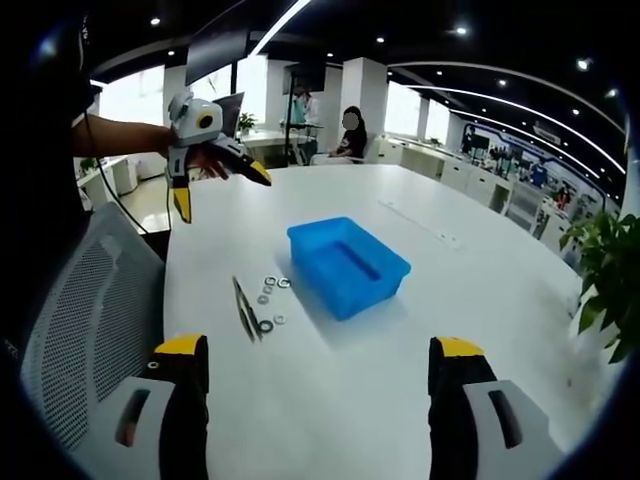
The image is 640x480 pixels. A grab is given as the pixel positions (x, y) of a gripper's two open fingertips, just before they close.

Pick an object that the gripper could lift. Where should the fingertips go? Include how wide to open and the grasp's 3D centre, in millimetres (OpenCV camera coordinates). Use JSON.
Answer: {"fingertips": [[372, 280], [408, 302]], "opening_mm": 61, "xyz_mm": [93, 65, 276]}

